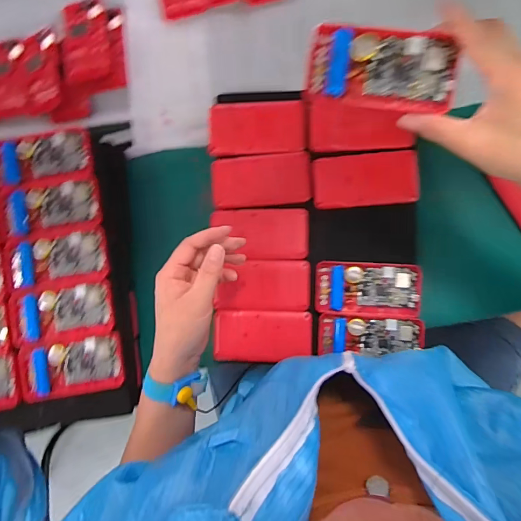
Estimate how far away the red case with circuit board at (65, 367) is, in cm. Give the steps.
Edges: (19, 376), (123, 358)
Actual size ≈ 12.4 cm
Size in the image = sqrt((123 - 19)^2 + (376 - 358)^2) = 106 px
Focal length ≈ 390 px
Depth = focal length * actual size / size in the image = 390 * 12.4 / 106 = 45.6 cm
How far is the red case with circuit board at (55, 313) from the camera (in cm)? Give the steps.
Edges: (10, 320), (113, 301)
Actual size ≈ 12.4 cm
Size in the image = sqrt((113 - 10)^2 + (320 - 301)^2) = 105 px
Depth = focal length * actual size / size in the image = 390 * 12.4 / 105 = 46.1 cm
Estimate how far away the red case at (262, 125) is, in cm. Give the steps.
Edges: (209, 131), (304, 127)
Actual size ≈ 11.9 cm
Size in the image = sqrt((304 - 209)^2 + (131 - 127)^2) = 95 px
Depth = focal length * actual size / size in the image = 390 * 11.9 / 95 = 48.9 cm
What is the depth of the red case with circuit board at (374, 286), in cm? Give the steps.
Edges: (315, 286), (421, 292)
Actual size ≈ 12.9 cm
Size in the image = sqrt((421 - 315)^2 + (292 - 286)^2) = 106 px
Depth = focal length * actual size / size in the image = 390 * 12.9 / 106 = 47.5 cm
